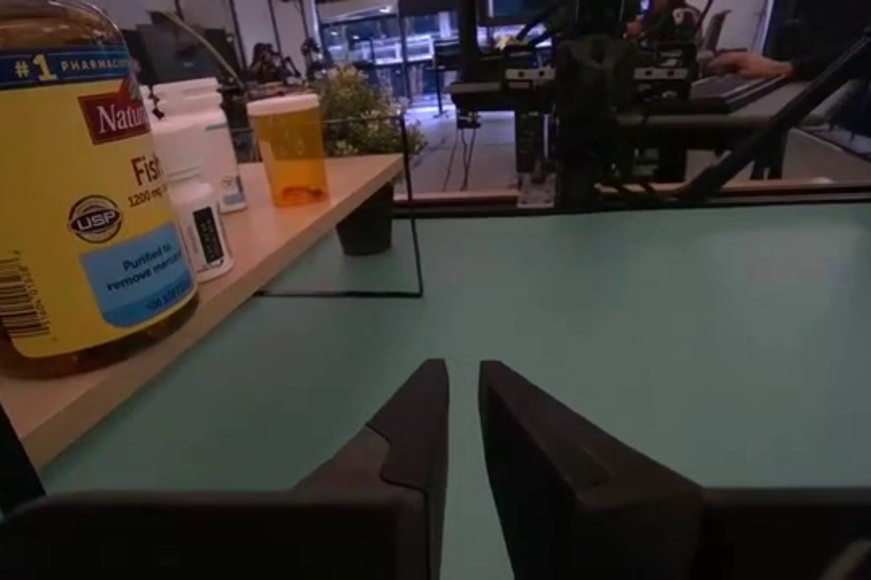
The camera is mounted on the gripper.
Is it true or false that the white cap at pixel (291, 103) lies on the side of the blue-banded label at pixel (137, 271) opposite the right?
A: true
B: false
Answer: B
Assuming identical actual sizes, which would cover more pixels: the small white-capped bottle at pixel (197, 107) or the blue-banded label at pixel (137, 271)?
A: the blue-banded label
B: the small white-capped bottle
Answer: A
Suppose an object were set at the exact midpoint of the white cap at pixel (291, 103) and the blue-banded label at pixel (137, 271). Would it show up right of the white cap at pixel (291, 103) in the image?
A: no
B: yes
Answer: A
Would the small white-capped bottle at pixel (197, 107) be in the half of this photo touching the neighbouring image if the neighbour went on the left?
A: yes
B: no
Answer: A
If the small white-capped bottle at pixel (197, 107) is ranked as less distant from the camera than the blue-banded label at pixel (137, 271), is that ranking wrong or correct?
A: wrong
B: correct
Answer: A
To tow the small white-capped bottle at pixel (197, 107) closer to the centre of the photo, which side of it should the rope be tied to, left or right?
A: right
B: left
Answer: A
